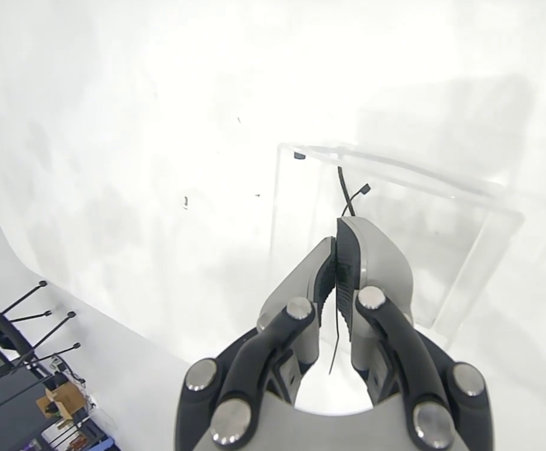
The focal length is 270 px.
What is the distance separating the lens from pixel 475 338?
0.393 feet

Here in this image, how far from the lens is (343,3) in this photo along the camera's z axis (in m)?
0.115

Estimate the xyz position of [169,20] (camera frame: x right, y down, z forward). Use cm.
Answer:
(-5.7, -12.0, 18.0)

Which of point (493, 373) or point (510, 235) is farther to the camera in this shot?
point (493, 373)

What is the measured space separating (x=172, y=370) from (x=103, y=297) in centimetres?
221.6

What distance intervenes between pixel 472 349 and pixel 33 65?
411mm

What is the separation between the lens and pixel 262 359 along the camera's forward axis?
69mm

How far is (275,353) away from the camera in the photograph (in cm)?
7.1

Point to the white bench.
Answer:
(110, 59)

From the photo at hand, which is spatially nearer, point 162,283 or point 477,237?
point 477,237

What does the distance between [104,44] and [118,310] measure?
11.87 inches

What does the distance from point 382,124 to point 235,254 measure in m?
0.147

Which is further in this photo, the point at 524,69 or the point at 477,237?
the point at 477,237

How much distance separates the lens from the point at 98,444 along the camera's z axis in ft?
13.553

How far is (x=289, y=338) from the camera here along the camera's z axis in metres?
0.074

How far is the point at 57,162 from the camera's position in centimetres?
33.6

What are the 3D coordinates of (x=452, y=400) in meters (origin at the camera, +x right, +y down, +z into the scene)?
(0.042, 0.041, 0.053)

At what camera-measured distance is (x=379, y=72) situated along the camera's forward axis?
0.113m
